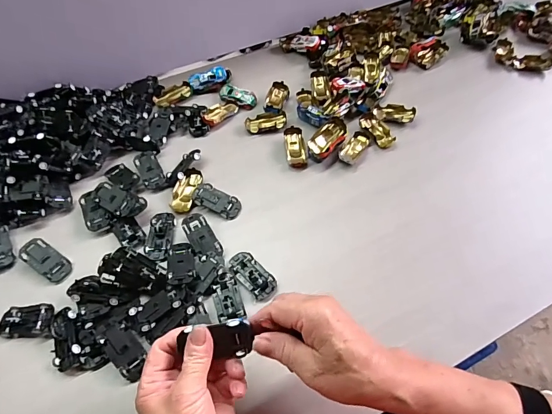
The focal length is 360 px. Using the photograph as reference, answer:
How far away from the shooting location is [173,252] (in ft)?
1.47

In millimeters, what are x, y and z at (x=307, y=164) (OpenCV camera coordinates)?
(46, -60, 520)

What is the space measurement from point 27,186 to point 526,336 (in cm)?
128.3

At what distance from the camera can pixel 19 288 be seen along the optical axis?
1.432 ft

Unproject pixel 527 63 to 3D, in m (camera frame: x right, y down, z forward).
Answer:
(0.435, -0.248, 0.609)

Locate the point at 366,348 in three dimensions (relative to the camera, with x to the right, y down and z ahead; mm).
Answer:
(68, 106, 270)

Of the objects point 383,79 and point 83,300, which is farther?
point 383,79

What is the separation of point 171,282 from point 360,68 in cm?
45.5

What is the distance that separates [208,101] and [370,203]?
1.011ft

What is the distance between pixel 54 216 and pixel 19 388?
21.1 centimetres

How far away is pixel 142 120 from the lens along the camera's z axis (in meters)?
0.56

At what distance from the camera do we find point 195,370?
288 millimetres

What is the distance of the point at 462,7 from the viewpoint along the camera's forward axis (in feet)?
2.20

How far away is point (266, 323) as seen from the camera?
0.30m

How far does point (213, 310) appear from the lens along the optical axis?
0.41 metres

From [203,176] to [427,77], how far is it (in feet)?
1.35

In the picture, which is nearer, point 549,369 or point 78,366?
point 78,366

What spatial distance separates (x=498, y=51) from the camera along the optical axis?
0.62 metres

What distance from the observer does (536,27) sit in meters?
0.64

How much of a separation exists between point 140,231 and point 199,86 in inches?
10.76

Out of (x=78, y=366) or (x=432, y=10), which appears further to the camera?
(x=432, y=10)

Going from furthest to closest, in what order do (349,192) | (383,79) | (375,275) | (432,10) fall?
1. (432,10)
2. (383,79)
3. (349,192)
4. (375,275)

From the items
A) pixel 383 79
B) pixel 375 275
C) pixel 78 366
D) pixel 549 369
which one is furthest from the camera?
pixel 549 369
